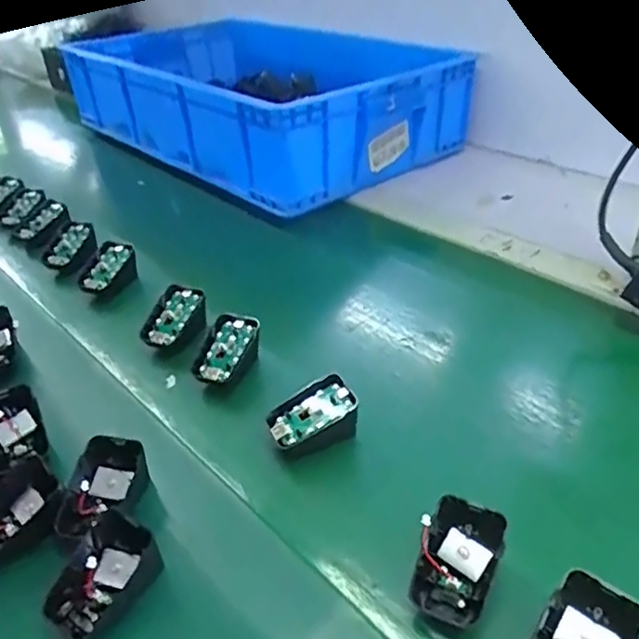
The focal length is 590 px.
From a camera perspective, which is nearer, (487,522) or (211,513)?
(487,522)

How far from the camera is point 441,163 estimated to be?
937 millimetres

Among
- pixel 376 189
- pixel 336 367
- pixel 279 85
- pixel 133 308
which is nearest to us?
pixel 336 367

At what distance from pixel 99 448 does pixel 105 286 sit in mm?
289

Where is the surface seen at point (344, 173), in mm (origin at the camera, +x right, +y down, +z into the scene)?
(34, -202, 812)

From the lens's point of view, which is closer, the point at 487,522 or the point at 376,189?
the point at 487,522

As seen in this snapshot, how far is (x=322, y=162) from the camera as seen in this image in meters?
0.770

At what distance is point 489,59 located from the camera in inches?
36.36

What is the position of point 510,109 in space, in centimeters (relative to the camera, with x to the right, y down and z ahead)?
(30.1, -33.1, 92.7)

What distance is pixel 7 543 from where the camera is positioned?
0.378 meters

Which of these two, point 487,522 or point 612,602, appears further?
point 487,522

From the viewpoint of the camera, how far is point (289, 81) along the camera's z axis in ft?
3.815

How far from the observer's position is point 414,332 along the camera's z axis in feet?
1.901

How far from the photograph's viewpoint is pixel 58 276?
0.702 metres

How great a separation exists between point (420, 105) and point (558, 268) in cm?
35.0

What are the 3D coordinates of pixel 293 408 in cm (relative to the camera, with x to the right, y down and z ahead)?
(-2.1, 7.0, 46.5)

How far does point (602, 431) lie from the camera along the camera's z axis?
611 millimetres

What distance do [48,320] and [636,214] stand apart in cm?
60.1

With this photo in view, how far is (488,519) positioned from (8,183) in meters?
0.832

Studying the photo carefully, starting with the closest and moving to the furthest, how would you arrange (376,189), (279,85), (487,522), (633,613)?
(633,613), (487,522), (376,189), (279,85)

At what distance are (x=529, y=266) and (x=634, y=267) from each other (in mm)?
129

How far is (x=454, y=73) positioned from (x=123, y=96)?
1.742 feet

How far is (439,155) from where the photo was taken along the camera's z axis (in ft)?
3.096
